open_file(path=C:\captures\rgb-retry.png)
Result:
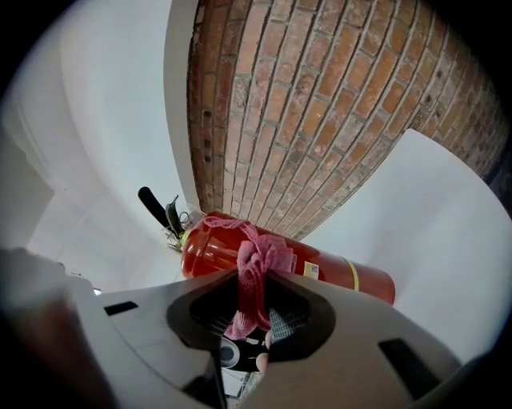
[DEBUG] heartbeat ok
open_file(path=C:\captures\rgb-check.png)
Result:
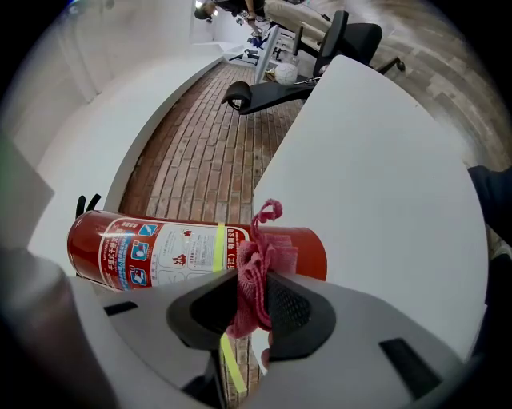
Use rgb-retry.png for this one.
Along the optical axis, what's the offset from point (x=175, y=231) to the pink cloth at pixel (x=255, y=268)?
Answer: -7.7 centimeters
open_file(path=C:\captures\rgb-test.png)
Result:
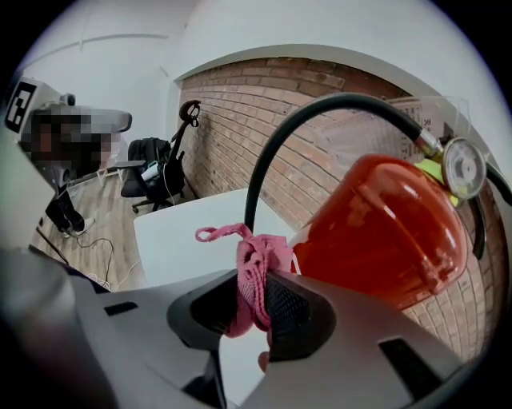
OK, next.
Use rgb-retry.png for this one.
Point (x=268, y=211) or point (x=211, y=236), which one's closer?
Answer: point (x=211, y=236)
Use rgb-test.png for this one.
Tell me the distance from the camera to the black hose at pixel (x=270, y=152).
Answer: 11.3 centimeters
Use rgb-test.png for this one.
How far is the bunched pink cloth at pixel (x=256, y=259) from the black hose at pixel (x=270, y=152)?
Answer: 10.3 centimeters
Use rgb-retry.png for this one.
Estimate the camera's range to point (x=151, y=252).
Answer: 150.1 centimeters
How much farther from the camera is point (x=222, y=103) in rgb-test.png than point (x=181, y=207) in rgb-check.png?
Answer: 14.5 centimeters
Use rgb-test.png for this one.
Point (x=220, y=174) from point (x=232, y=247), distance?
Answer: 69.7 centimeters
